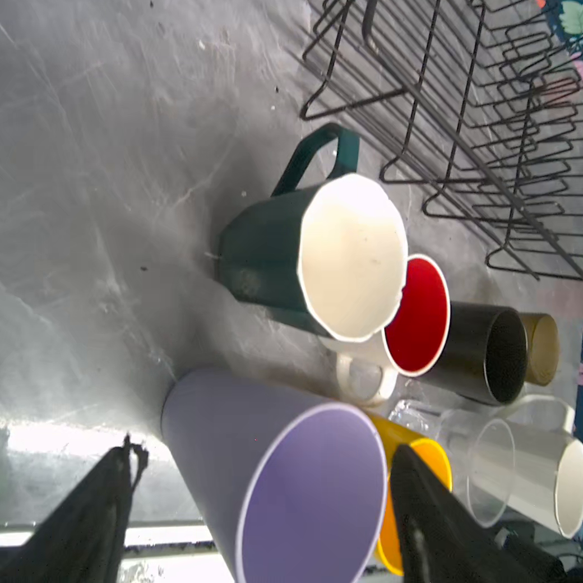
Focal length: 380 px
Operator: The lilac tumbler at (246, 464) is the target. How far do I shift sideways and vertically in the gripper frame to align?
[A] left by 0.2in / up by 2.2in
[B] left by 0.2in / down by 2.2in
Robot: B
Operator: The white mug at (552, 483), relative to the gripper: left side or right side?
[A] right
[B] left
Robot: A
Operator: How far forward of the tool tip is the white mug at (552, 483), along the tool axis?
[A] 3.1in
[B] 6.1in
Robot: B
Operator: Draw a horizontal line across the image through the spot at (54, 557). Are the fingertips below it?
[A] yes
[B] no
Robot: B
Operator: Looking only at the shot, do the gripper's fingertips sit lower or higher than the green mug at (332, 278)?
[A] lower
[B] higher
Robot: A
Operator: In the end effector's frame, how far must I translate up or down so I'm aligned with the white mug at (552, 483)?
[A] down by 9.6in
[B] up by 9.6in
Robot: A
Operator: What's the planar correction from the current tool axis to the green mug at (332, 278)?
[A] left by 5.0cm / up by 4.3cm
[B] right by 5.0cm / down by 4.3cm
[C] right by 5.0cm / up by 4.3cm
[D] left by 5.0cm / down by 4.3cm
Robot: B
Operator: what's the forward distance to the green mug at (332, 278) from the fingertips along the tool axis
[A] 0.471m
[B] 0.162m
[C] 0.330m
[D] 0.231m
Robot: B
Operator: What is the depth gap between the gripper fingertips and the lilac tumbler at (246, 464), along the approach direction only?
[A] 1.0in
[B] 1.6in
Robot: B
